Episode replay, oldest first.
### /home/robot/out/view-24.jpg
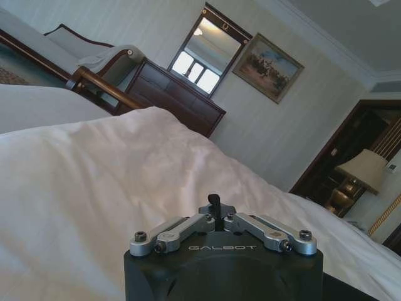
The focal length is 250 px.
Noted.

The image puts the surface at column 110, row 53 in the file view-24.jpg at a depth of 2.56 meters.
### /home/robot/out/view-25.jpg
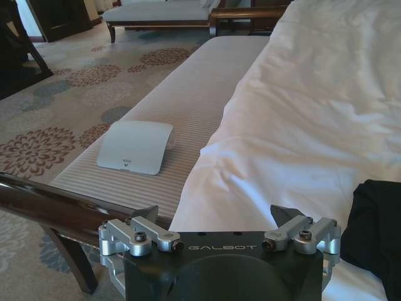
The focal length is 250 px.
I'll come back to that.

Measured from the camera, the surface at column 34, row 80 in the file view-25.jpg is 2.40 meters away.
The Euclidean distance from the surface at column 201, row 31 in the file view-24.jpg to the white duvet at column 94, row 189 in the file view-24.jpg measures 3.29 meters.
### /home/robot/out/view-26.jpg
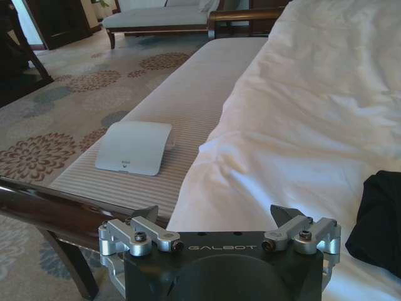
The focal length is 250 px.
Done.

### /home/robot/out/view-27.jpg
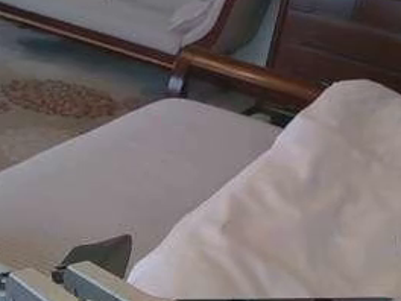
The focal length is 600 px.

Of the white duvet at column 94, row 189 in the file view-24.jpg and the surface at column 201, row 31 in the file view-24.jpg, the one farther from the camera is the surface at column 201, row 31 in the file view-24.jpg.
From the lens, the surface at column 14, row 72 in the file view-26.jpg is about 2.52 meters away.
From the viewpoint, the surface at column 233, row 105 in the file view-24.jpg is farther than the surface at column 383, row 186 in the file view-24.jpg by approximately 1.08 meters.
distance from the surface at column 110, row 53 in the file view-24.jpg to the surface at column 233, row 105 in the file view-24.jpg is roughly 1.67 meters
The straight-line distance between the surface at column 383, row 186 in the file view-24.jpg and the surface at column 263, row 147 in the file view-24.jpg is 1.53 meters.
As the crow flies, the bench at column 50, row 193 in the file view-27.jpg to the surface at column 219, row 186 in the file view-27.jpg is 0.35 meters.
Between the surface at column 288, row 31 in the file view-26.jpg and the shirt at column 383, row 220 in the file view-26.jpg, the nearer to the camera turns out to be the shirt at column 383, row 220 in the file view-26.jpg.
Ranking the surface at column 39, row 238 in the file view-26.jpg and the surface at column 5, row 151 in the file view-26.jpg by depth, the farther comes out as the surface at column 5, row 151 in the file view-26.jpg.
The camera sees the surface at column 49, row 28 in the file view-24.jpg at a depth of 3.07 meters.
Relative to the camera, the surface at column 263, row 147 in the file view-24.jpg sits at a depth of 3.55 meters.
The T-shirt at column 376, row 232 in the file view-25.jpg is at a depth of 0.27 meters.
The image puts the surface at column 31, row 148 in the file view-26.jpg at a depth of 1.60 meters.
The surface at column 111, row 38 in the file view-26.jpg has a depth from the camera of 3.27 meters.
